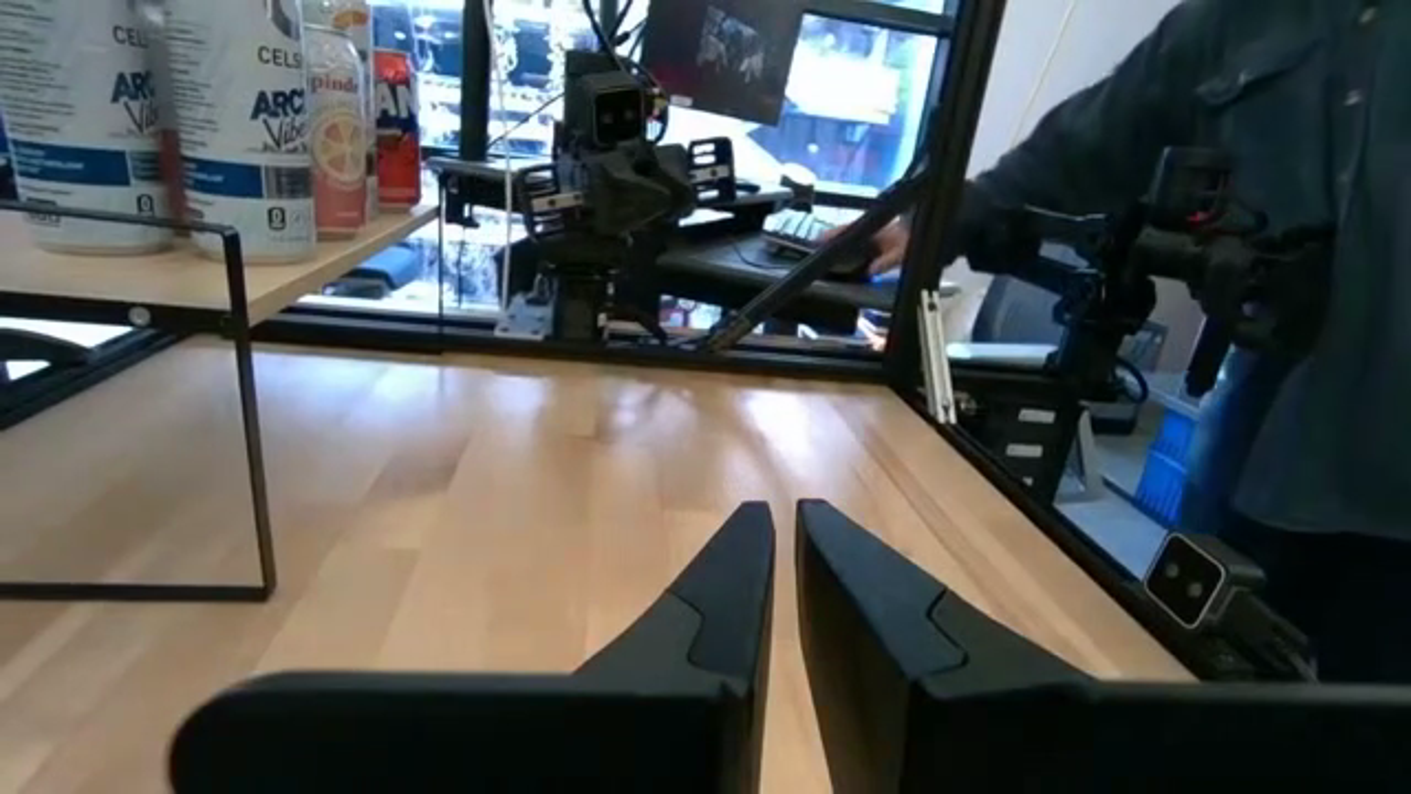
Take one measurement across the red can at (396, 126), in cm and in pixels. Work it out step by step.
Real size ≈ 11.6 cm
Edge pixels: (394, 51), (400, 205)
Size in the image = √((400 − 394)² + (205 − 51)²) = 154 px
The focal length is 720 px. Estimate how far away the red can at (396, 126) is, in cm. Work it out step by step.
Depth = focal length × real size ÷ size in the image = 720 × 11.6 ÷ 154 = 54.2 cm
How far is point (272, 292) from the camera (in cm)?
33.0
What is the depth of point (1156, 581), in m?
0.42
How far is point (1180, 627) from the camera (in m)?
0.41
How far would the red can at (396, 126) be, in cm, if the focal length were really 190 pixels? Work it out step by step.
Depth = focal length × real size ÷ size in the image = 190 × 11.6 ÷ 154 = 14.3 cm
